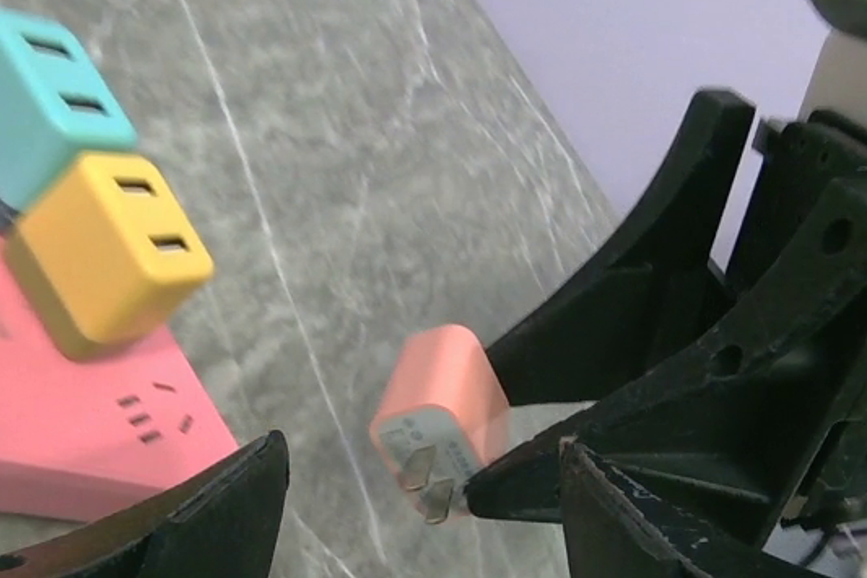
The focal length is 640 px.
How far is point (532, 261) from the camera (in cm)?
48.3
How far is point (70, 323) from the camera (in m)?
0.173
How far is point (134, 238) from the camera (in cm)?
16.0
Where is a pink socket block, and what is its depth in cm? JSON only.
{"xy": [43, 433], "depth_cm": 16.8}
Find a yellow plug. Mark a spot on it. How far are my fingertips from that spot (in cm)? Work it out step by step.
Where the fingertips would meet: pixel (421, 452), depth ≈ 14.9 cm
Yellow plug: pixel (108, 254), depth ≈ 16.2 cm
Ahead = object depth - fingertip depth = 16.2 - 14.9 = 1.3 cm
Right of the fingertips ≈ -8.1 cm
Down from the fingertips ≈ -4.9 cm
Total distance = √(ahead² + right² + down²) = √(1.3² + (-8.1)² + (-4.9)²) = 9.6 cm
